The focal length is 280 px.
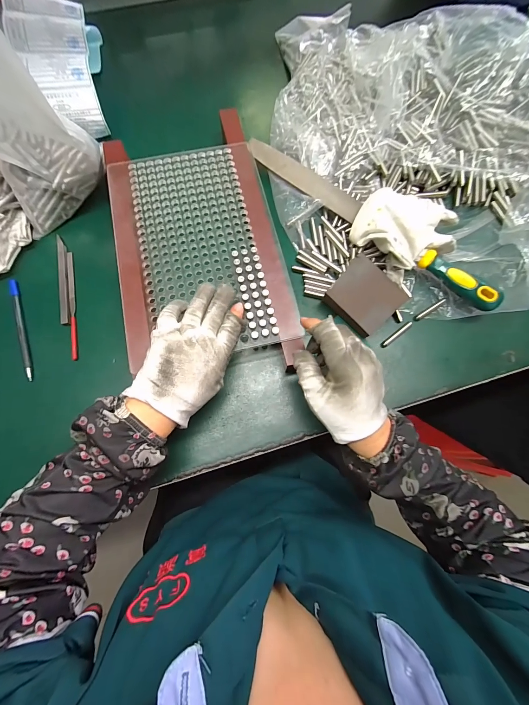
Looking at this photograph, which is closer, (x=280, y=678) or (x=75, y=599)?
(x=280, y=678)

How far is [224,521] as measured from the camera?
29.2 cm

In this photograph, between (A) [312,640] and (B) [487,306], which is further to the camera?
(B) [487,306]

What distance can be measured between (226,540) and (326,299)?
0.917ft

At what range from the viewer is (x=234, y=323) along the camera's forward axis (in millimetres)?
305

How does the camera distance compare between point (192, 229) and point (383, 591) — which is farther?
point (192, 229)

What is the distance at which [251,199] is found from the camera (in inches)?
14.64

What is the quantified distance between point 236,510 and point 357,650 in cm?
18.1

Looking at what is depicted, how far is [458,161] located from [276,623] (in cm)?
58.8

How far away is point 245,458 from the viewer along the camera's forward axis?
32.3cm

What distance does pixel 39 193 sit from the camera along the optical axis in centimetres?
36.4

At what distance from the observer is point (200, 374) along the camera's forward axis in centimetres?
27.5

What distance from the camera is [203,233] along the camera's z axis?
0.359 metres

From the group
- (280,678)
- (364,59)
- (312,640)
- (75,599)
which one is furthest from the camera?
(364,59)

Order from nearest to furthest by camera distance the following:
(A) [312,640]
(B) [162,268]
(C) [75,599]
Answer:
(A) [312,640] < (C) [75,599] < (B) [162,268]

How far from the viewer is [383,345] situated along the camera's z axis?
360 millimetres

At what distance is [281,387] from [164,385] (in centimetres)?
14.1

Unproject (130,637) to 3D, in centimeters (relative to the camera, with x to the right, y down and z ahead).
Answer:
(-9.0, 19.1, 18.9)

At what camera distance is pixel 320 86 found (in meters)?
0.428

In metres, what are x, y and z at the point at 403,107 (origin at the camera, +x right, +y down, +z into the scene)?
(0.223, -0.395, 0.455)

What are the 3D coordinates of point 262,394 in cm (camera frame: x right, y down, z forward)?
(-0.2, 5.2, 34.4)

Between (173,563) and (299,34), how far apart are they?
801mm

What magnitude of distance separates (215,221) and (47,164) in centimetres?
21.8
